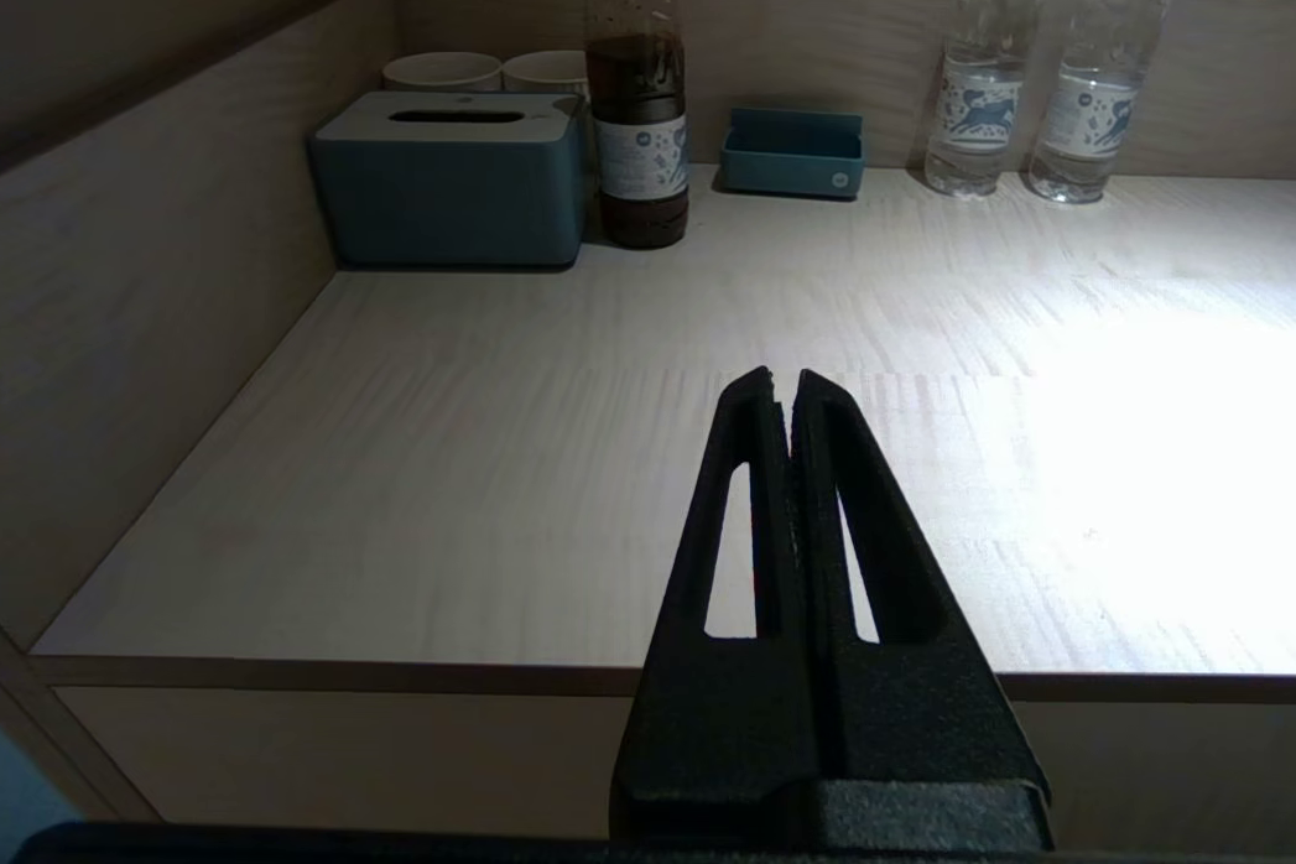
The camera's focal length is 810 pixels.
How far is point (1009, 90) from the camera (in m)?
0.63
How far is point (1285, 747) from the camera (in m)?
0.34
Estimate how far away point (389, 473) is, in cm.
39.2
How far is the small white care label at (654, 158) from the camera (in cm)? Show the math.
Physical size: about 5.9 cm
Edges: (599, 160), (686, 157)
Apparent size = sqrt((686 - 599)^2 + (160 - 157)^2) = 87 px
Depth = focal length * physical size / apparent size = 810 * 5.9 / 87 = 54.9 cm
